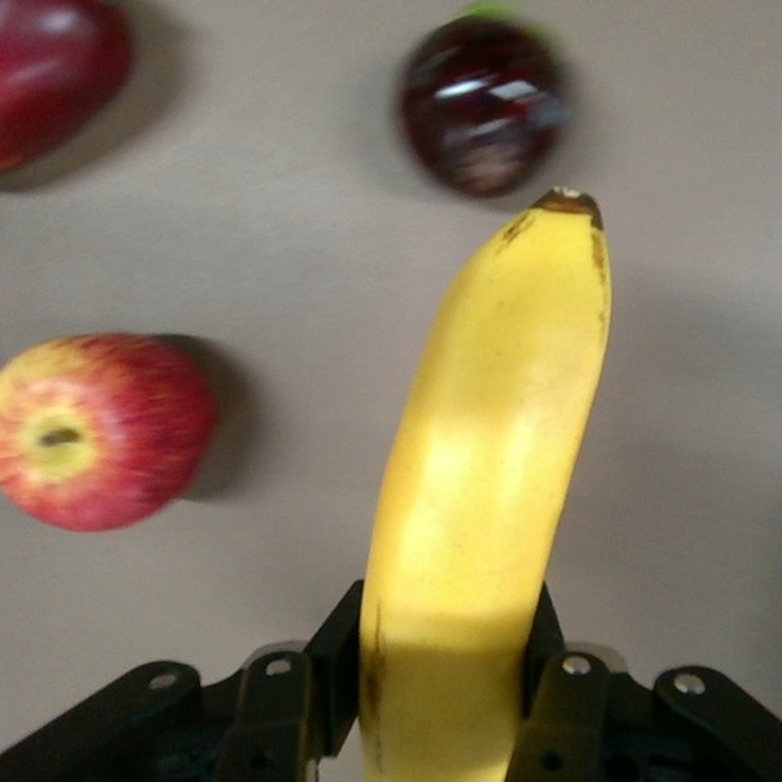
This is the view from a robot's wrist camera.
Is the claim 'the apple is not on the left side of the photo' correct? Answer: No.
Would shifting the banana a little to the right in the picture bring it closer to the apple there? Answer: No.
